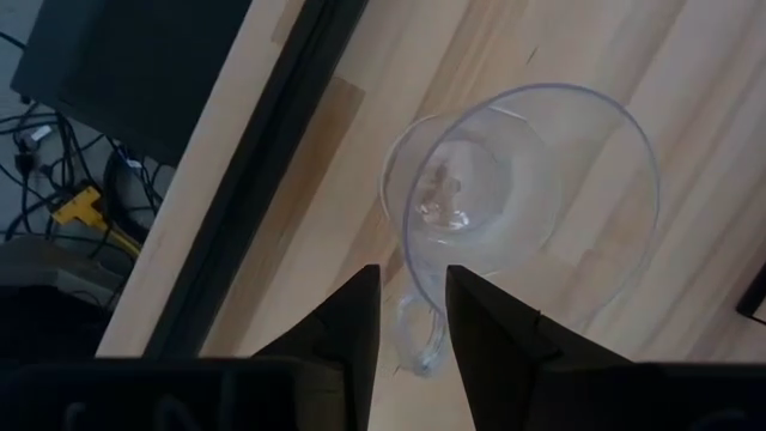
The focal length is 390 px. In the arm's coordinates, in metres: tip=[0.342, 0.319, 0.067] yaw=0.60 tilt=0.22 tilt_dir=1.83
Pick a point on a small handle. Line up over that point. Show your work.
Small handle: pixel (421, 335)
Going straight down, the gripper lands at: (396, 238)
Offset right in the image ≈ 0.013 m
Offset up in the image ≈ -0.051 m
Image right, in the arm's axes = (cos(yaw), sin(yaw)) = (cos(0.60), sin(0.60)) = (0.825, 0.565)
Image up, in the arm's axes = (-sin(yaw), cos(yaw)) = (-0.565, 0.825)
Move = offset right · image right + offset up · image up = 0.013 · (0.825, 0.565) + (-0.051) · (-0.565, 0.825) = (0.040, -0.035) m
Goal = tip + move = (0.342, 0.319) + (0.040, -0.035) = (0.382, 0.284) m
Length of the move = √(0.040² + (-0.035)²) = 0.053 m
Already lined up (within 0.02 m)? 0.053 ≥ 0.02, so no
